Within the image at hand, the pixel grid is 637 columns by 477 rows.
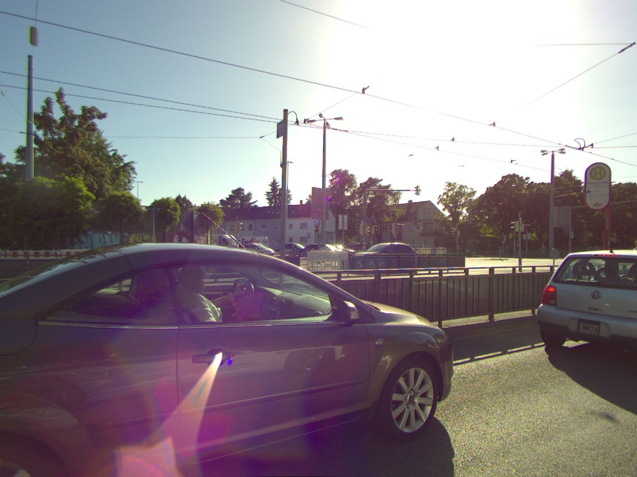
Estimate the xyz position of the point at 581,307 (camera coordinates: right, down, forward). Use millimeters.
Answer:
(3565, 910, 5526)

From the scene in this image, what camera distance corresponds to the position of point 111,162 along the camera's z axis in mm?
47537

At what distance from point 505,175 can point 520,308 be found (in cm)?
6892

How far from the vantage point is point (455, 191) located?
246ft

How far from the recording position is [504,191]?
68333mm

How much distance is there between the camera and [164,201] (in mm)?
23879

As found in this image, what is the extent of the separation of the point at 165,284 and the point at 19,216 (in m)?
20.6

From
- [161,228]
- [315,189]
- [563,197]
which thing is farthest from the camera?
[563,197]

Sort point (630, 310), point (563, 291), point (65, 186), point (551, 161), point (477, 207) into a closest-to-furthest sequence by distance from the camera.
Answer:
1. point (630, 310)
2. point (563, 291)
3. point (65, 186)
4. point (551, 161)
5. point (477, 207)

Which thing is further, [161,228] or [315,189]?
[315,189]

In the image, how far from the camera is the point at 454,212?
244ft

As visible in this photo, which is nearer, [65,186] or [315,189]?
[65,186]

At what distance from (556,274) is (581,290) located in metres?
0.46

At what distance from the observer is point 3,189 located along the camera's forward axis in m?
20.4

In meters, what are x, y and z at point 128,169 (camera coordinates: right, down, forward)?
(-24.46, -8.49, 49.25)

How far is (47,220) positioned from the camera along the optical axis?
1919cm

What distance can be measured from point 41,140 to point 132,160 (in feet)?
86.3

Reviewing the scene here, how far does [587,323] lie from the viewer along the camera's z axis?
546 cm

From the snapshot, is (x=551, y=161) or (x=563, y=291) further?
(x=551, y=161)

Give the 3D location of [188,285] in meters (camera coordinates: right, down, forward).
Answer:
(-1.04, 0.36, 3.08)

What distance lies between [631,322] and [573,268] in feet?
3.39

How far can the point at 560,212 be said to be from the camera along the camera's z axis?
165 ft

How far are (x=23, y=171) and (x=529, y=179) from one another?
8202 centimetres
